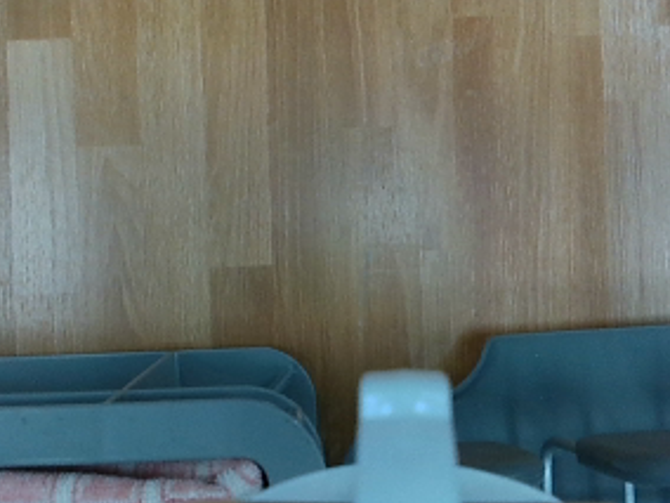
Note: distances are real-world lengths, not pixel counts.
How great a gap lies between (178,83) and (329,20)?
0.232 feet

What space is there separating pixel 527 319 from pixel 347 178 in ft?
0.33

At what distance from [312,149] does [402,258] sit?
0.06m

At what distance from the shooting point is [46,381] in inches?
11.55

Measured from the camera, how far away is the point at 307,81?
1.030ft

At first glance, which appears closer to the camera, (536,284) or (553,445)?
(553,445)

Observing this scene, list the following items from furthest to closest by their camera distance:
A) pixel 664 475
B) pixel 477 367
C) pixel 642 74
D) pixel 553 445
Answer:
1. pixel 642 74
2. pixel 477 367
3. pixel 553 445
4. pixel 664 475

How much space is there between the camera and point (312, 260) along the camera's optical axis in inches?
12.32

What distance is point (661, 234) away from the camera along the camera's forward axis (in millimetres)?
321

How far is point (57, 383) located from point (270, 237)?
10.5 centimetres

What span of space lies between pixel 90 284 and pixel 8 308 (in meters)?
0.04

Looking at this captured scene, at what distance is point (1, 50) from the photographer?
0.31 metres

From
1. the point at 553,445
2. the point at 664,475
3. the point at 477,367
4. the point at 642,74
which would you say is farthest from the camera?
the point at 642,74

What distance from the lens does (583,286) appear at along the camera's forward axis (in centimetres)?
31.9

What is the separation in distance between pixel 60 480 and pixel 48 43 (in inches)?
7.72

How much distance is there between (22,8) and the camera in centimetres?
30.9

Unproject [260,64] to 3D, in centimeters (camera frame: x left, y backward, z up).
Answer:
(3.2, -31.3, 8.0)

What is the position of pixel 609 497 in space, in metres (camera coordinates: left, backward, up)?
(-0.110, -0.290, -0.099)

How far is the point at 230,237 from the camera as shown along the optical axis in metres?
0.31

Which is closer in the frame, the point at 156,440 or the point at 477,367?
the point at 156,440

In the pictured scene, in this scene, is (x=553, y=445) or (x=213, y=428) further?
(x=553, y=445)

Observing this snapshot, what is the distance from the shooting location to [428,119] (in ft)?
1.04

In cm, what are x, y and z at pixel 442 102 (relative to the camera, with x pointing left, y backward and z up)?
(-4.7, -31.7, 6.5)
